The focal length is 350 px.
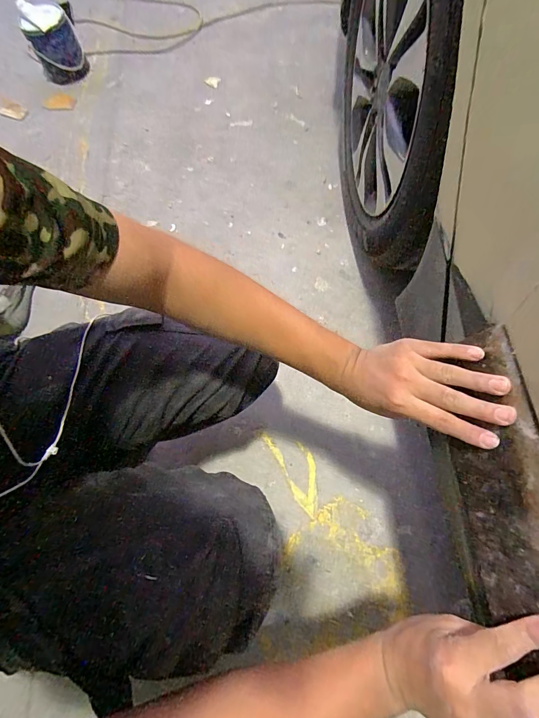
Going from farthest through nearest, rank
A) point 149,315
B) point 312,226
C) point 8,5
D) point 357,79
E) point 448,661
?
point 8,5
point 312,226
point 357,79
point 149,315
point 448,661

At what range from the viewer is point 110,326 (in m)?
0.49

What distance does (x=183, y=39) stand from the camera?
1.22m

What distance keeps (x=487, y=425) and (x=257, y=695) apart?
303 millimetres

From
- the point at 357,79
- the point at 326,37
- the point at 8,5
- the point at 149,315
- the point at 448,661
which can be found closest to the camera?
the point at 448,661

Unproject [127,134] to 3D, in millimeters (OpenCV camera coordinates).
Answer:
(-439, -695, 1084)

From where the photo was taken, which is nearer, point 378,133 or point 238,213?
point 378,133

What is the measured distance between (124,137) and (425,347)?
1156mm

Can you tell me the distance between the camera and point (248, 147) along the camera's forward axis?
3.376ft

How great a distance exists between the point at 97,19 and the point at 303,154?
1083mm

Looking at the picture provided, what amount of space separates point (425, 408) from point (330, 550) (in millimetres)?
450

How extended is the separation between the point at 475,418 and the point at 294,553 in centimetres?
48.2

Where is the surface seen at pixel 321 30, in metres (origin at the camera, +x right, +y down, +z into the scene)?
(0.157, -0.992, 1.055)

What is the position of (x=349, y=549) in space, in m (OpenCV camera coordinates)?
(0.149, 0.355, 0.666)

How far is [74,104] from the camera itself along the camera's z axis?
1.20 metres

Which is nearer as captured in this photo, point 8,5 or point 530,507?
point 530,507

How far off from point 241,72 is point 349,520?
1.32 meters

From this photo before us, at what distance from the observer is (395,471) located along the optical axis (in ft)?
2.29

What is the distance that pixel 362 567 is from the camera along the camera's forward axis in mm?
654

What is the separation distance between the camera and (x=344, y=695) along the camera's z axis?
30.5 cm

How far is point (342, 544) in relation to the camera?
2.196ft

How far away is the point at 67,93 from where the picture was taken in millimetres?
1202

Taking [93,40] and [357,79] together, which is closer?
[357,79]
